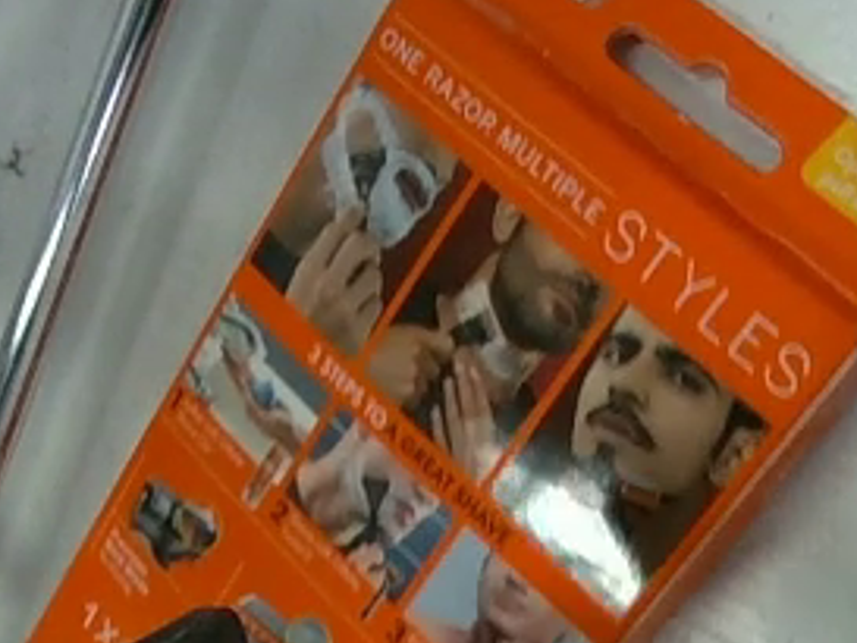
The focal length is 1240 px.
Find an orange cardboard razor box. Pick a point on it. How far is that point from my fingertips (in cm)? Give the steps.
Where the fingertips would meet: pixel (546, 619), depth ≈ 14.9 cm
Orange cardboard razor box: pixel (582, 261), depth ≈ 18.3 cm
Forward = object depth − fingertip depth = 18.3 − 14.9 = 3.4 cm
Right of the fingertips ≈ 0.5 cm
Down from the fingertips ≈ -4.9 cm
Distance = √(forward² + right² + down²) = √(3.4² + 0.5² + (-4.9)²) = 6.0 cm
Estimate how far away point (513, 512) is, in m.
0.193
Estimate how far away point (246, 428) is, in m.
0.215
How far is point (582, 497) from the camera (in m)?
0.188
